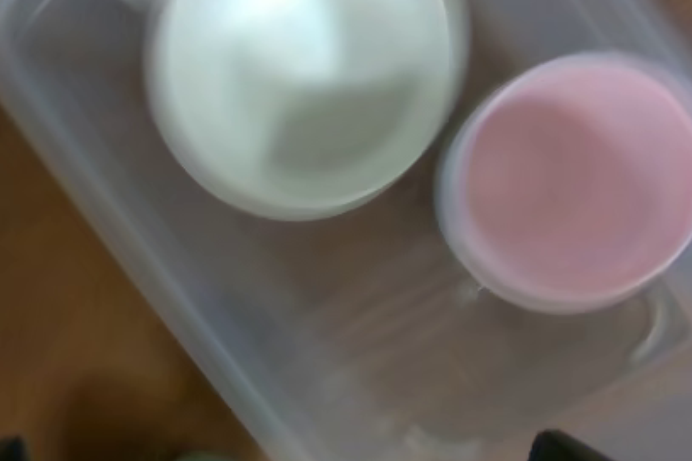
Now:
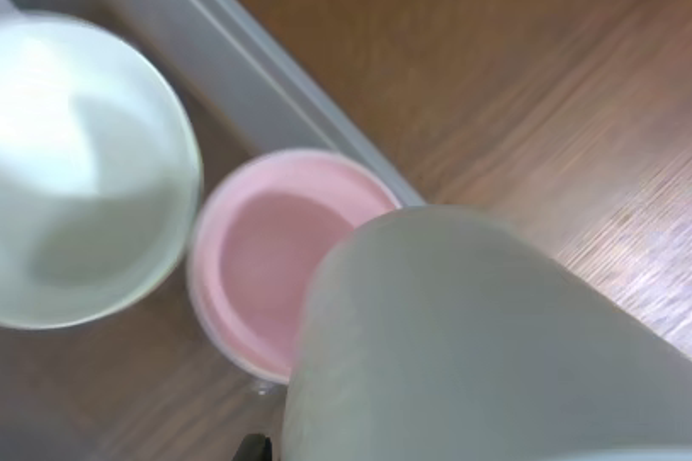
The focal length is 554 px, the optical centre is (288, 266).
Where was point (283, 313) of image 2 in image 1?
[511, 225]
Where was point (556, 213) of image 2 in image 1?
out of view
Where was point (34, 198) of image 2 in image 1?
[276, 79]
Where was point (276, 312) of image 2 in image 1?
[504, 222]
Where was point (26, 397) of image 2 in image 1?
[242, 264]
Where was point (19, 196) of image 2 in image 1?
[264, 77]
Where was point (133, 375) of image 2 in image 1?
[339, 259]
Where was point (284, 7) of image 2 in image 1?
out of view
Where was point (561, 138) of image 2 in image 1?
out of view
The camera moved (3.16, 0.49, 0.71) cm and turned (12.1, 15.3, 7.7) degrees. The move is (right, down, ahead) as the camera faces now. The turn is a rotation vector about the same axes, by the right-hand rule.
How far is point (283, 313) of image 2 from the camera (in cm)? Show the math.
In image 1: (511, 225)
Lens distortion: small
Without the rotation = (511, 225) rotated by (-12.1, -15.3, -7.7) degrees = (353, 324)
Parallax in x = 353 - 283 = 70 px
Pixels from centre = 353 - 288 = 65 px
Depth = (focal length * move right - pixels from centre * move ahead) / parallax = (554 * 3.16 - 65 * 0.71) / 70 = (1750.64 - 46.15) / 70 = 1704.49 / 70 = 24.3 cm
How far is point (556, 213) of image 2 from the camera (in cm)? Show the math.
In image 1: out of view, so can't triangulate
Estimated depth ~ 30.4 cm
